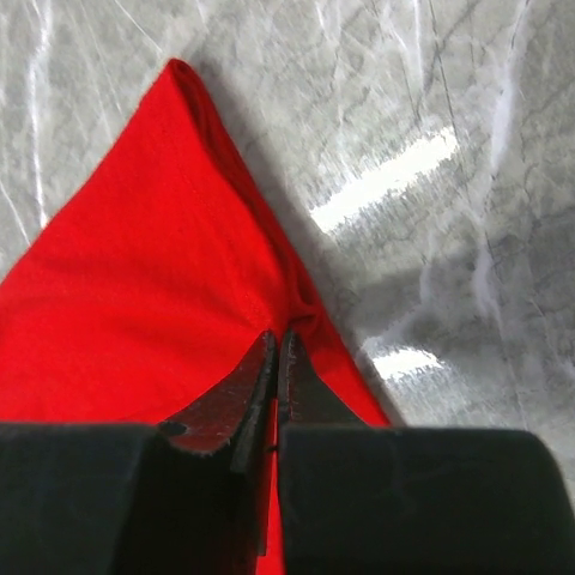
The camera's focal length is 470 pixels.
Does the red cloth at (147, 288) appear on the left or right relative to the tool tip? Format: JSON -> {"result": "left"}
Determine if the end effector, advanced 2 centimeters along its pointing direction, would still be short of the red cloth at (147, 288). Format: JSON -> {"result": true}
